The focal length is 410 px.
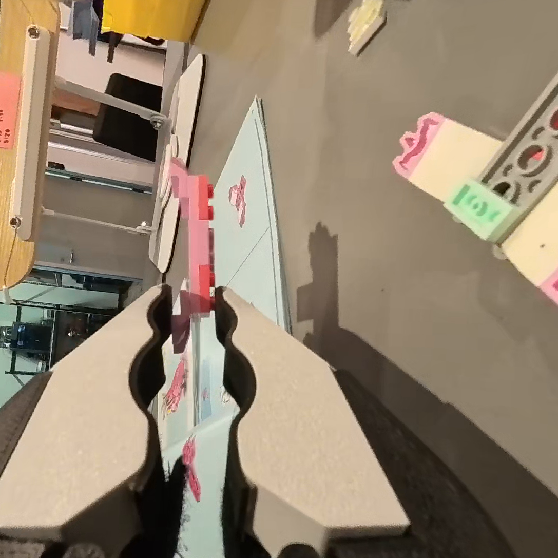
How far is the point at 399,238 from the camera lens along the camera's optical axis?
0.475ft

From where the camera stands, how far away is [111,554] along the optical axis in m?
0.061

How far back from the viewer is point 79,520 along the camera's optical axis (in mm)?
55

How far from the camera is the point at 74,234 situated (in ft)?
13.667

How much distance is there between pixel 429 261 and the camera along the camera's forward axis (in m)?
0.132

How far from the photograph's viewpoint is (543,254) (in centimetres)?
9.1

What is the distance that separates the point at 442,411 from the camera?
117mm

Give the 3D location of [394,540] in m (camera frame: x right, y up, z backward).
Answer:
(0.017, -0.040, -0.063)

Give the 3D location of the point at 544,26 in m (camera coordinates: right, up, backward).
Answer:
(0.058, 0.056, -0.119)

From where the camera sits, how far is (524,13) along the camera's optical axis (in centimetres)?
12.4

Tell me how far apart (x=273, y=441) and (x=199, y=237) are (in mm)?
80

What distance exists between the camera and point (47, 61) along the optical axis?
0.425m

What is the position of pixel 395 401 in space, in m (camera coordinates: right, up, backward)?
(0.034, -0.038, -0.131)
